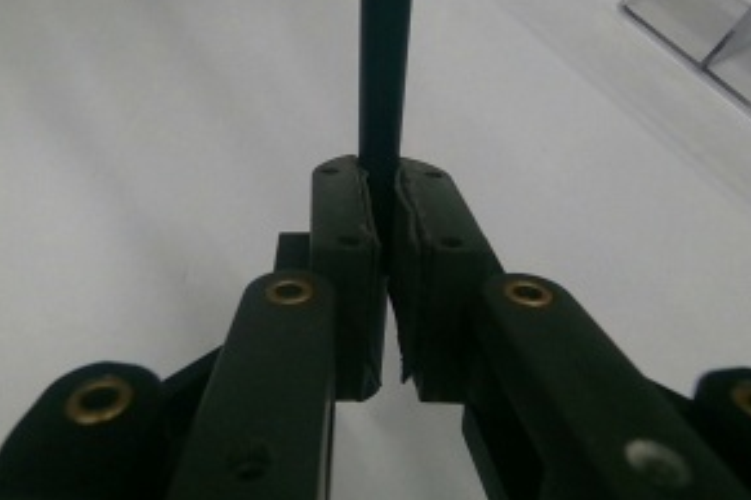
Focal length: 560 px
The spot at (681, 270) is 0 centimetres above the work surface.
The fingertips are 4 centimetres off the work surface.
